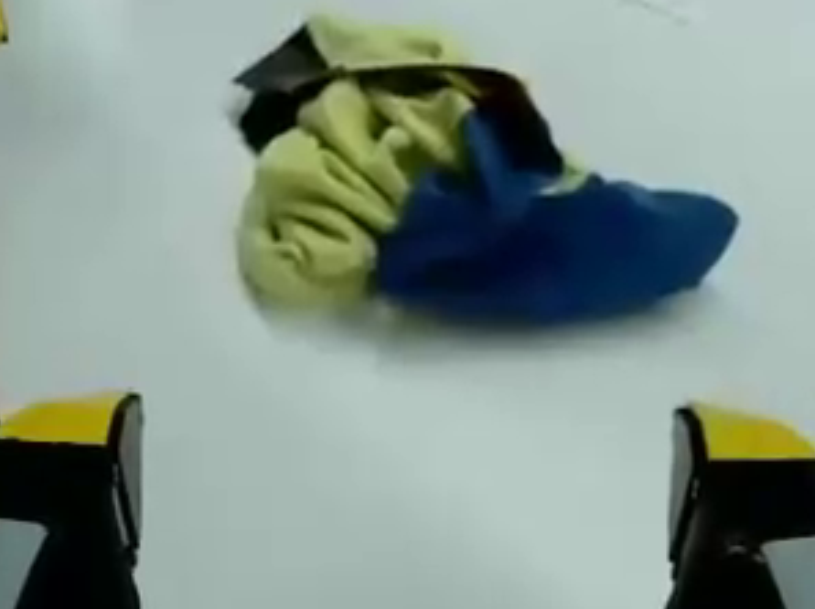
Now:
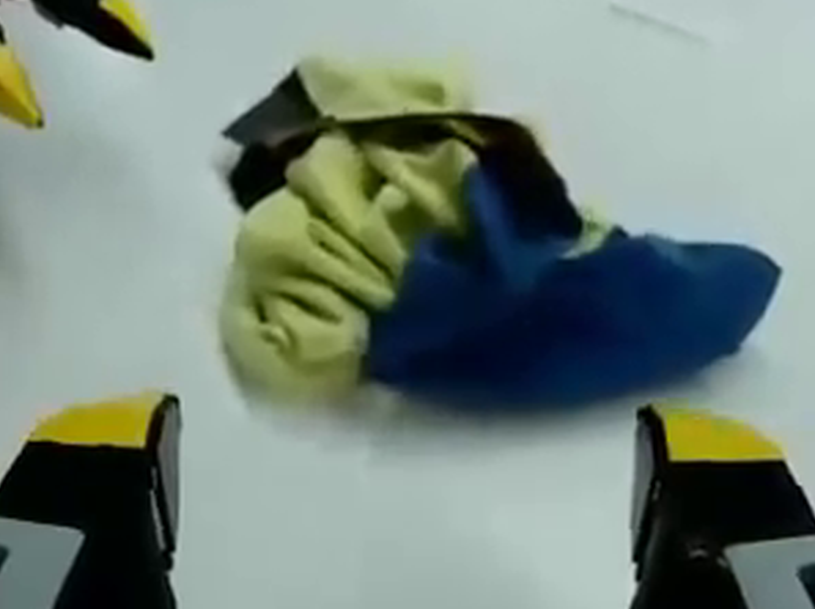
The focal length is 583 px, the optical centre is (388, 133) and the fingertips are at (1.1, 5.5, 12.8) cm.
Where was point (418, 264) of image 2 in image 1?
[421, 195]
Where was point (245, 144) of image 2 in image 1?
[255, 90]
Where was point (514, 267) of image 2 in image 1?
[505, 200]
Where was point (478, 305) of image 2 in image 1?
[474, 231]
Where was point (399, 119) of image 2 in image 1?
[400, 69]
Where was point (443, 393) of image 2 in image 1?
[440, 307]
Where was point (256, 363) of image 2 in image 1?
[271, 279]
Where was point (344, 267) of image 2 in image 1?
[354, 195]
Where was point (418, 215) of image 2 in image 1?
[420, 153]
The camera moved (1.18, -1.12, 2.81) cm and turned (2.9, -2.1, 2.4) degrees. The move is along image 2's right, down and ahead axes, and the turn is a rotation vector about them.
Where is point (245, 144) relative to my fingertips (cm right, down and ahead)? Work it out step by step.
Same point in image 1: (255, 90)
Lens distortion: small
Without the rotation = (255, 90) rotated by (-2.9, 2.1, -2.4) degrees = (277, 125)
Disparity in x = 277 − 245 = 32 px
Pixels from centre = 277 − 388 = -111 px
Depth = (focal length × move right − pixels from centre × move ahead) / disparity = (583 × 1.18 − (-111) × 2.81) / 32 = (687.94 − (-311.91)) / 32 = 999.85 / 32 = 31.2 cm
Right of the camera = (x − centre x) × depth / focal length = (245 − 388) × 31.2 / 583 = -7.7 cm
Down from the camera = (y − centre y) × depth / focal length = (144 − 133) × 31.2 / 583 = 0.6 cm
From the fingertips = (right, down, depth) − fingertips = (-7.7, 0.6, 31.2) − (1.1, 5.5, 12.8) = (-8.8, -4.9, 18.4) cm
Between the fingers? no
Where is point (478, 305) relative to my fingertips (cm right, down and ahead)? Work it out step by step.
Same point in image 1: (474, 231)
Lens distortion: too large to triangulate
Depth ≈ 17.7 cm
Right of the camera ≈ 2.9 cm
Down from the camera ≈ 5.4 cm
From the fingertips = (right, down, depth) − fingertips = (2.9, 5.4, 17.7) − (1.1, 5.5, 12.8) = (1.8, -0.1, 4.9) cm
Between the fingers? no
